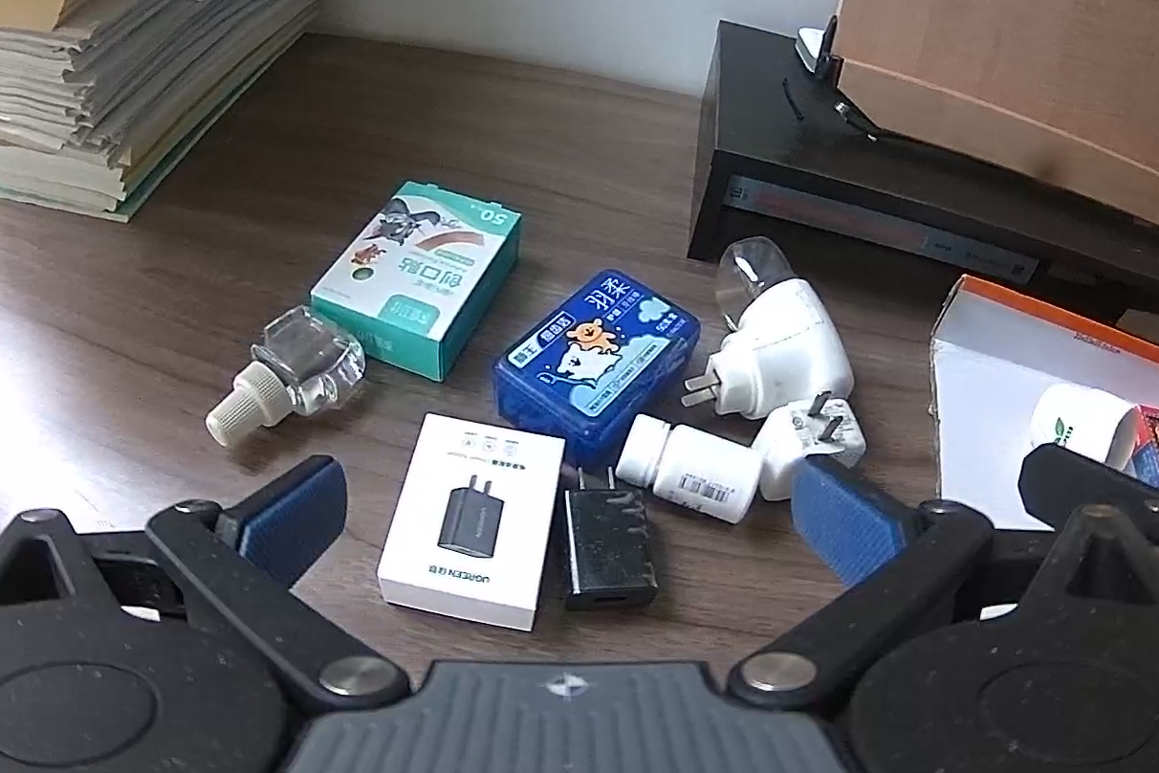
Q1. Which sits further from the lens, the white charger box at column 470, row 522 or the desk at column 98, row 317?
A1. the desk

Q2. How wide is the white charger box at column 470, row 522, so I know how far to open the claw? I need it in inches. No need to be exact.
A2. 2 inches

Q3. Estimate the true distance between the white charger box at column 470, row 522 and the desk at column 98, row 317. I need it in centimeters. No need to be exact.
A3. 25 centimeters

